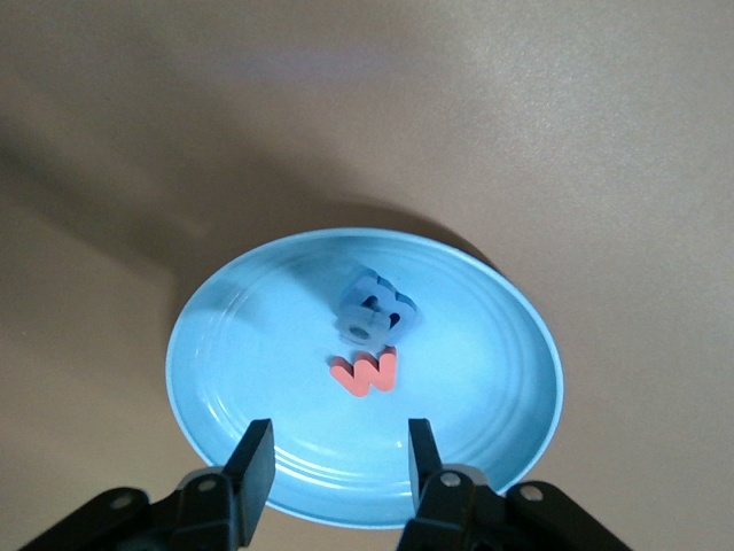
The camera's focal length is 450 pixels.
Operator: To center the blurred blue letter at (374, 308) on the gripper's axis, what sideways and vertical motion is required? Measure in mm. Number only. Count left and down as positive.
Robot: [-14, -39]
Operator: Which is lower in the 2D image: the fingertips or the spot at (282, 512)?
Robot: the spot at (282, 512)
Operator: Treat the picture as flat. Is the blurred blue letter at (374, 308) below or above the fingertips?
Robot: above
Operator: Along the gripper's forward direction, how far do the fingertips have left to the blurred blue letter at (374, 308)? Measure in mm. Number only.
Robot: 54
